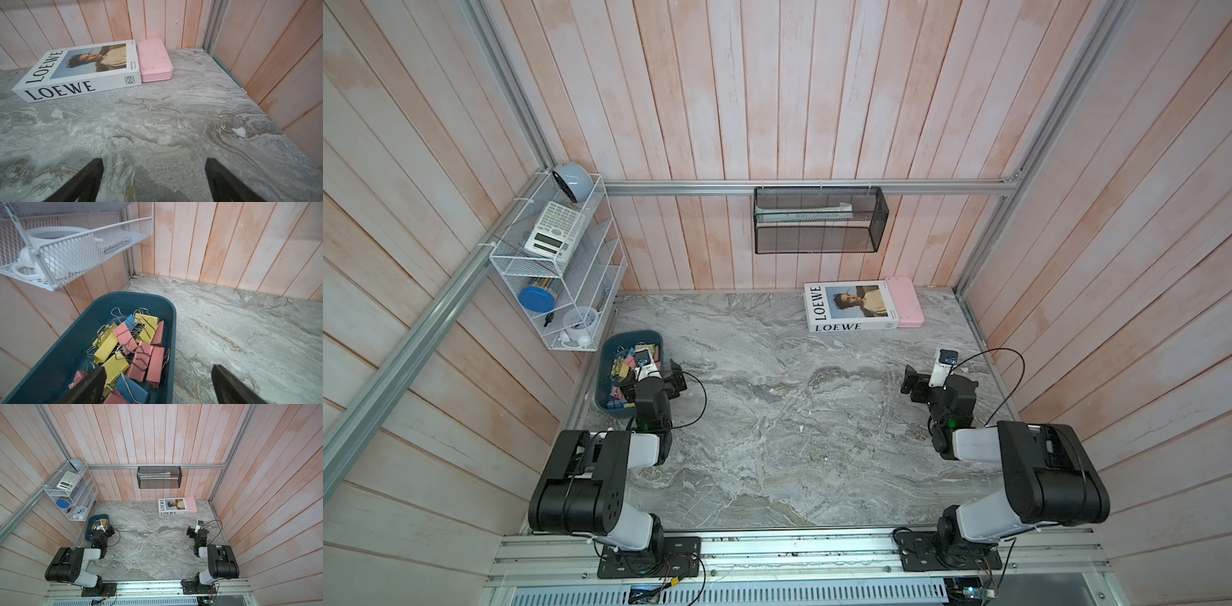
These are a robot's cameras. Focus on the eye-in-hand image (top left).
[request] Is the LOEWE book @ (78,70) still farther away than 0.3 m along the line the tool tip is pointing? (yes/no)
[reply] No
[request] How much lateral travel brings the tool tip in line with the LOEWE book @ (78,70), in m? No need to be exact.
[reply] Should be 0.19 m left.
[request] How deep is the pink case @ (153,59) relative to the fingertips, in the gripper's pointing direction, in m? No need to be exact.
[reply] Around 0.26 m to go.
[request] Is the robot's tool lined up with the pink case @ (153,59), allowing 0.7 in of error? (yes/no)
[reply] No
